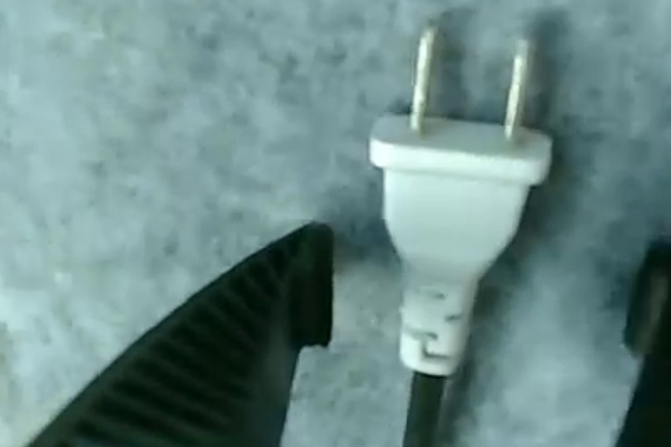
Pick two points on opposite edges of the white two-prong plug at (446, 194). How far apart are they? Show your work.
Real size ≈ 2.5 cm
Edge pixels: (372, 160), (517, 227)
Size in the image = sqrt((517 - 372)^2 + (227 - 160)^2) = 160 px
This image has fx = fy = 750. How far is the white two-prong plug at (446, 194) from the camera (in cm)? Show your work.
Distance from the camera = focal length * real size / size in the image = 750 * 2.5 / 160 = 11.7 cm
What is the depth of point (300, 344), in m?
0.11
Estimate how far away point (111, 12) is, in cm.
12.3
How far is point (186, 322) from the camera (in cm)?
10.0
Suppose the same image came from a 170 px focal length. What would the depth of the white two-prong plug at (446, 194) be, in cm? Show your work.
Distance from the camera = focal length * real size / size in the image = 170 * 2.5 / 160 = 2.7 cm
